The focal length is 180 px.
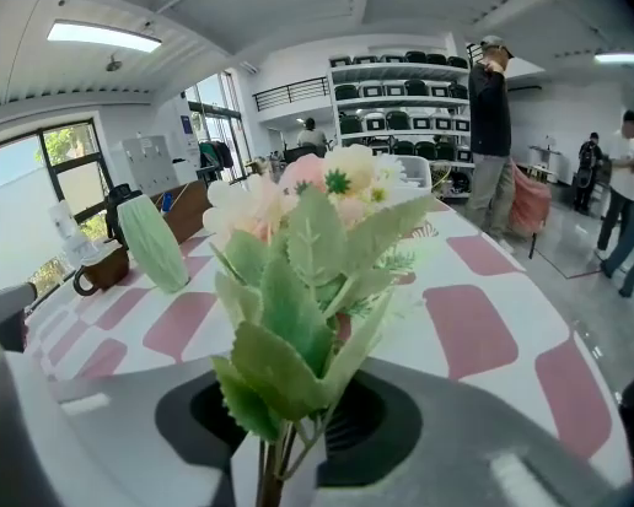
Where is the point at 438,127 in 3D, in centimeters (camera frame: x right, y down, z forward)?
(159.5, -160.7, 195.0)

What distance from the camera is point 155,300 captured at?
18.3 centimetres

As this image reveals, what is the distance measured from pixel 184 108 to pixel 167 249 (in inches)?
191.56

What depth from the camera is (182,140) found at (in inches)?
113.97

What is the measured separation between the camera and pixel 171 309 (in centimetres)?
16.6

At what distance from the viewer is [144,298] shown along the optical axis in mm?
186

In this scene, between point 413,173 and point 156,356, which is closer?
point 156,356

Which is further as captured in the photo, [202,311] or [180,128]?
[180,128]

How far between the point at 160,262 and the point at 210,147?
15.689ft

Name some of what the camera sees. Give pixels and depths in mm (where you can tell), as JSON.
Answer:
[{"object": "stems", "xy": [268, 494]}, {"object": "pink-checked cloth", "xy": [468, 317]}, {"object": "green vase", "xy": [151, 243], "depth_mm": 157}]

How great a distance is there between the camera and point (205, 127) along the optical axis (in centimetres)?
354.7

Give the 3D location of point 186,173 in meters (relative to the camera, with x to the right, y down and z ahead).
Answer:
(-2.365, -1.505, 2.761)

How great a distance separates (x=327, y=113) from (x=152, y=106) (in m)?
3.905

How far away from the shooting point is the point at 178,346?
0.126 meters

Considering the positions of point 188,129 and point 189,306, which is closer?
point 189,306

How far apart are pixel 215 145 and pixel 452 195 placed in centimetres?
485.5

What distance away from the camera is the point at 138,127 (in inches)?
75.88

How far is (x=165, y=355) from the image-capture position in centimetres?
11.7
